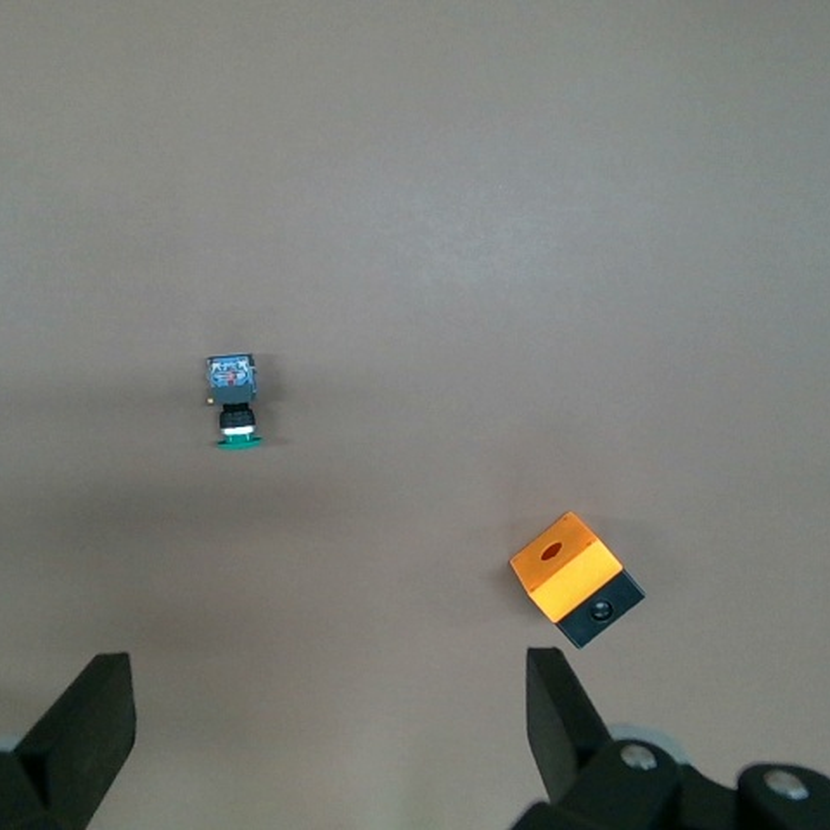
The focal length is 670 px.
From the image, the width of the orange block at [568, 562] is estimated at 7.0 cm.
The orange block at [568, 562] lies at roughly 53.4 cm from the camera.
